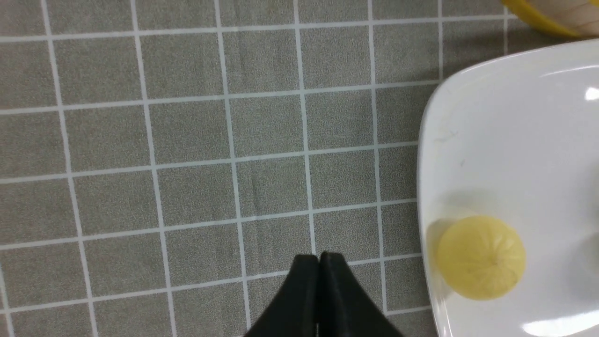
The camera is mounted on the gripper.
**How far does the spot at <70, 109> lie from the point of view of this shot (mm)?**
252 mm

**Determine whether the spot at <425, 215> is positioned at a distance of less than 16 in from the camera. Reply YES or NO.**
YES

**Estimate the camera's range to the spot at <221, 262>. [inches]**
11.0 in

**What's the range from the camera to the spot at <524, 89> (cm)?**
28.6 cm

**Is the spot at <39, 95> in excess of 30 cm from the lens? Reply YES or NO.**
NO

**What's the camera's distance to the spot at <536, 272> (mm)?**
308 mm

